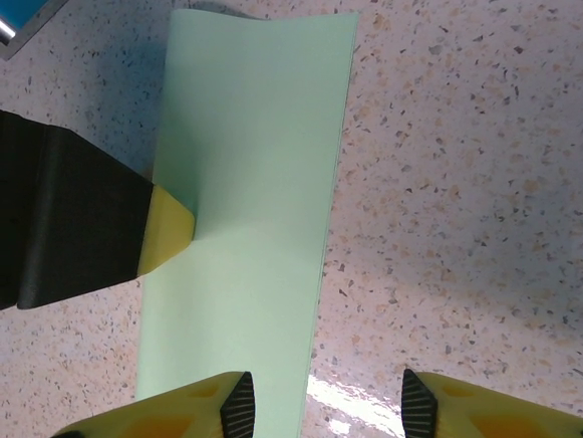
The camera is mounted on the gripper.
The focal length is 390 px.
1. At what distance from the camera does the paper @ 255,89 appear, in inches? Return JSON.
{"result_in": 6.9}
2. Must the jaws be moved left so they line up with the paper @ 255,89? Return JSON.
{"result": true}
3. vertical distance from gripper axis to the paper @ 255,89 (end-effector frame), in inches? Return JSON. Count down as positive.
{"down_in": -2.2}
